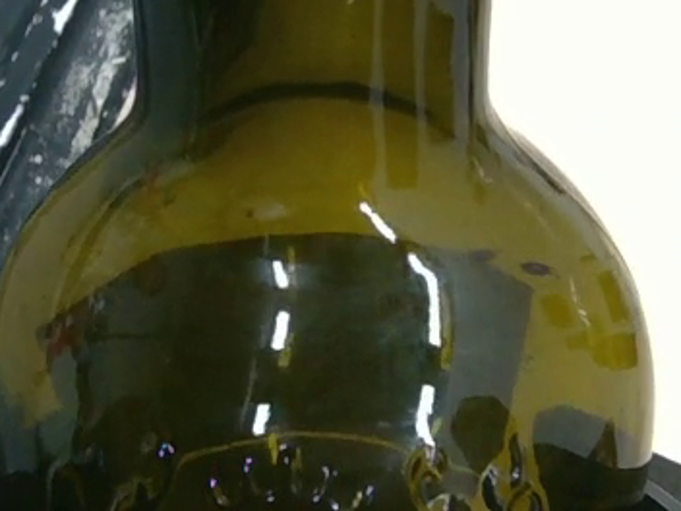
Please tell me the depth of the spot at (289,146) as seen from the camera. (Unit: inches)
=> approx. 2.8in
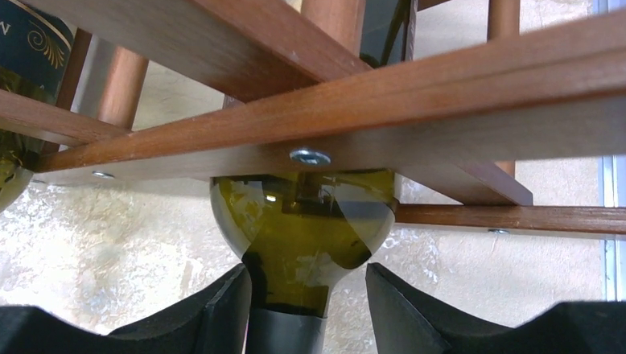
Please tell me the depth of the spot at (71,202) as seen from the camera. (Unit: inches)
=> approx. 8.3in
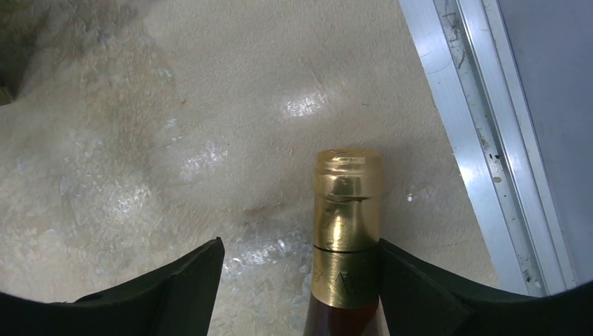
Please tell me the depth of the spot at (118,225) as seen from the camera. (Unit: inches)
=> approx. 6.9in
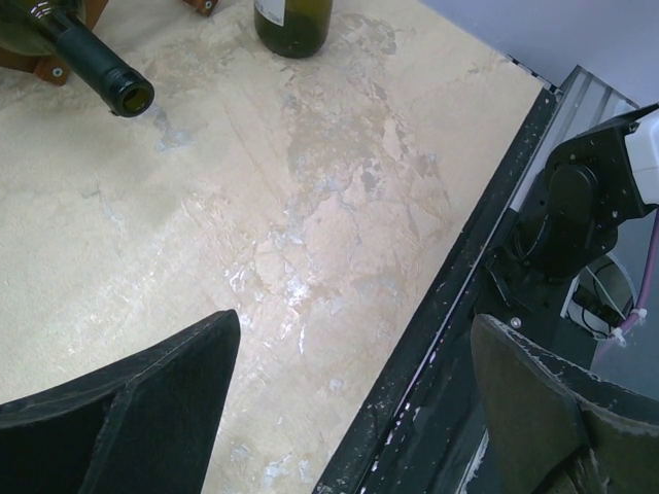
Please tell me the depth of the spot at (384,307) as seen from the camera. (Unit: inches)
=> approx. 13.9in
